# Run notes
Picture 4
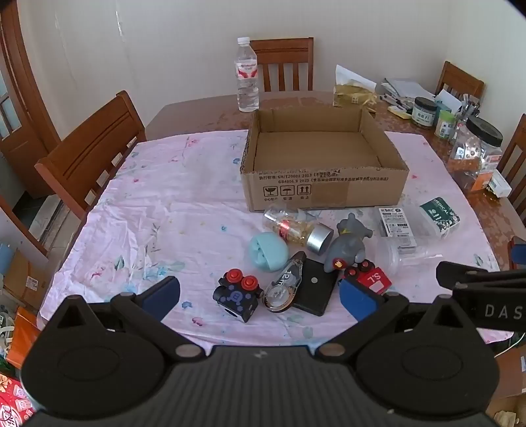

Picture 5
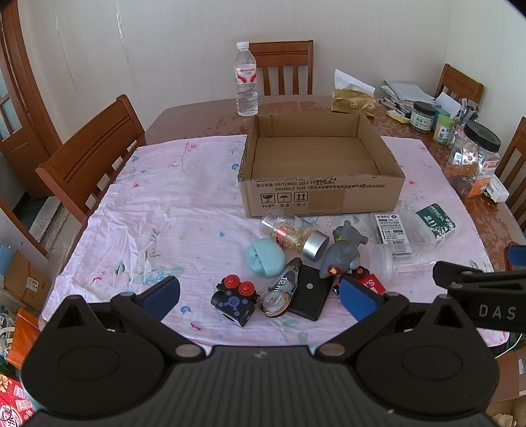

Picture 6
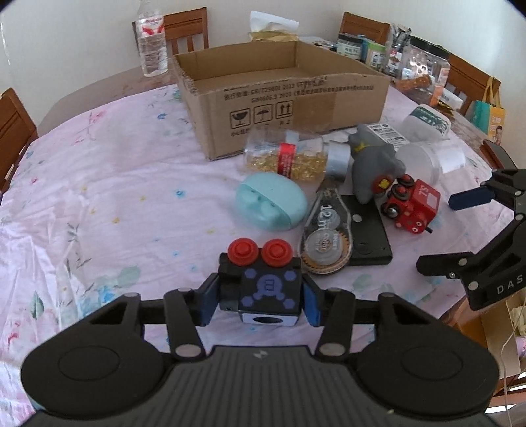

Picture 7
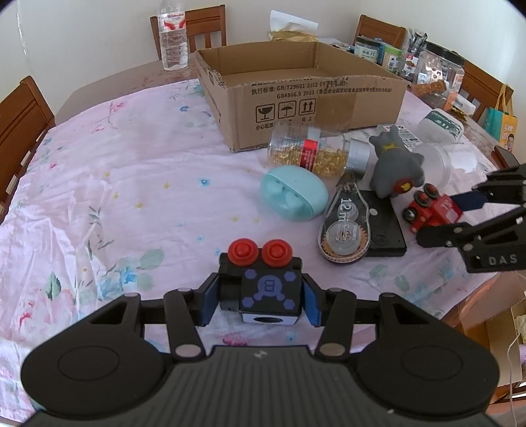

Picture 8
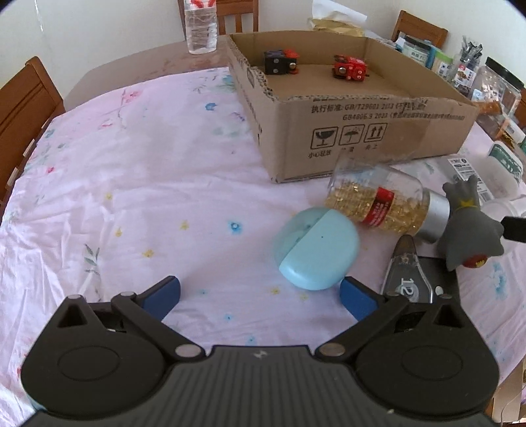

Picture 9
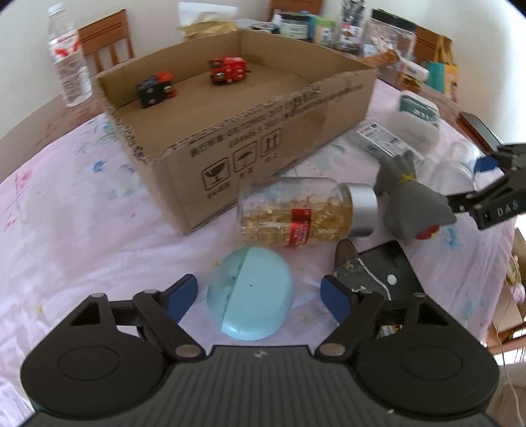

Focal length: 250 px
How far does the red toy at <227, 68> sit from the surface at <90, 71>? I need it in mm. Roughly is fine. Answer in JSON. {"estimate_mm": 1009}
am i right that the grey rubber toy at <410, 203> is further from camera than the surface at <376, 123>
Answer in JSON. {"estimate": false}
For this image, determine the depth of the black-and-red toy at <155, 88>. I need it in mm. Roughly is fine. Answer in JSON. {"estimate_mm": 251}
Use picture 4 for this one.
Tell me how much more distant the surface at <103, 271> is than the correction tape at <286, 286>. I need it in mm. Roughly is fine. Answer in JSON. {"estimate_mm": 48}
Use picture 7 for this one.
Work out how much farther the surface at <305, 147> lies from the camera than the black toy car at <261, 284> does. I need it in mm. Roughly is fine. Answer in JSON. {"estimate_mm": 70}
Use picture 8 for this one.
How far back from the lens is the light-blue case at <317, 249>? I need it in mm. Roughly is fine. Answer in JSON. {"estimate_mm": 140}
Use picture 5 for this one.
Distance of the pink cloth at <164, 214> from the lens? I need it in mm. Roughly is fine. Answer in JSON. {"estimate_mm": 408}
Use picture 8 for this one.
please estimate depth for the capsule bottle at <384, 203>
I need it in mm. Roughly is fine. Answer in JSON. {"estimate_mm": 143}
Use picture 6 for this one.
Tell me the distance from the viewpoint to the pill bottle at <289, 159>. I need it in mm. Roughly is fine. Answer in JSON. {"estimate_mm": 197}
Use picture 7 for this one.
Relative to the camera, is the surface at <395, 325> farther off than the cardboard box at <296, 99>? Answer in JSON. {"estimate": false}
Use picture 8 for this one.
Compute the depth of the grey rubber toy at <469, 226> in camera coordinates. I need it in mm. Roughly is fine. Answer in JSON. {"estimate_mm": 124}
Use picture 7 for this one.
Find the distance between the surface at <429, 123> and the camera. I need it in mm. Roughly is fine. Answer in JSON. {"estimate_mm": 255}
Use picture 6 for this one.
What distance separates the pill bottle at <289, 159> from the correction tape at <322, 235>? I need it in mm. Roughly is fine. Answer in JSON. {"estimate_mm": 70}
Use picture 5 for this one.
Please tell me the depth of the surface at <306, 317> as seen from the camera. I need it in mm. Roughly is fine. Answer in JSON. {"estimate_mm": 271}
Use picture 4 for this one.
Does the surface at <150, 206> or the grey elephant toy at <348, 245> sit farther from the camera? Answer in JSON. {"estimate": "surface at <150, 206>"}
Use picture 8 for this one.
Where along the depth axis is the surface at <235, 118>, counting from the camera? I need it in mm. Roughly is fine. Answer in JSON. {"estimate_mm": 251}
